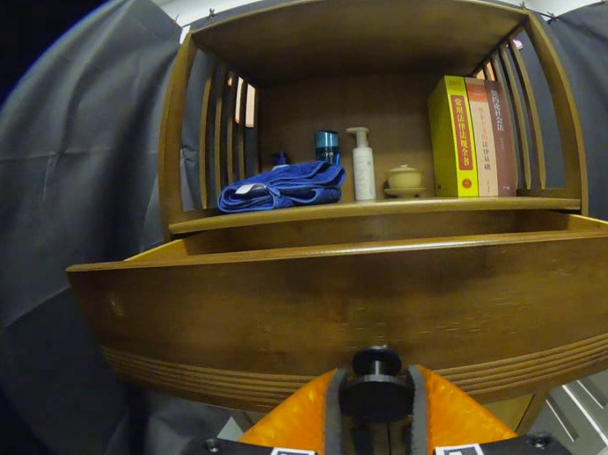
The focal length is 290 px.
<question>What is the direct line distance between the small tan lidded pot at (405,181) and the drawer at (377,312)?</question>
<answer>46.3cm</answer>
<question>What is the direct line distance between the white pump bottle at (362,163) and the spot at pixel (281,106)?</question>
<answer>30.7cm</answer>
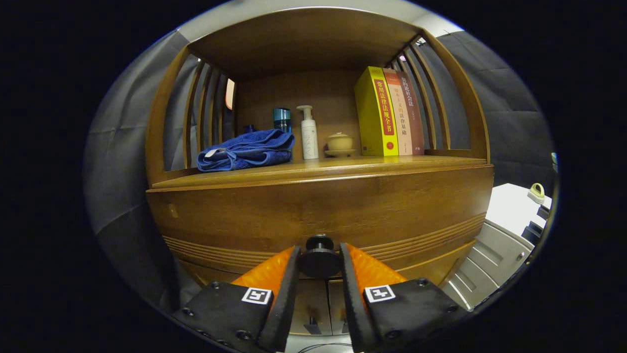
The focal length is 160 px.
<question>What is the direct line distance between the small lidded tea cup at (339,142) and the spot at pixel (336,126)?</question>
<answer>11.7cm</answer>
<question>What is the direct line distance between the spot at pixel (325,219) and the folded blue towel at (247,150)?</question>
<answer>18.1cm</answer>
